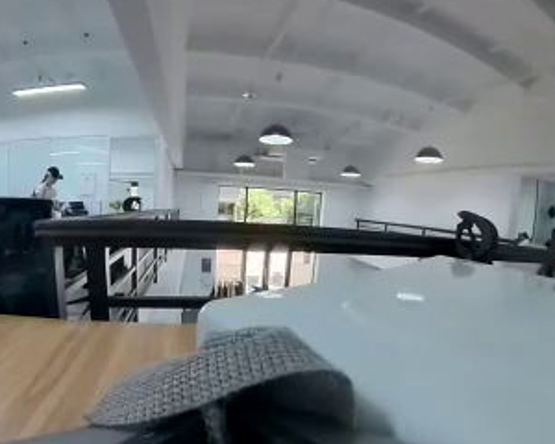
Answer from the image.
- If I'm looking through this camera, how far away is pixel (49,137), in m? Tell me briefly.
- 4.22 meters from the camera.
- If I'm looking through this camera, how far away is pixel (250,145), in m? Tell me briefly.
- 6.22 meters from the camera.
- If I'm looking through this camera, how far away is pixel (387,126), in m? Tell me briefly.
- 6.28 meters from the camera.
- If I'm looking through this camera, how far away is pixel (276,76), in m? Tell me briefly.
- 4.75 meters from the camera.
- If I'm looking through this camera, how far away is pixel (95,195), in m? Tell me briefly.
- 4.60 meters from the camera.
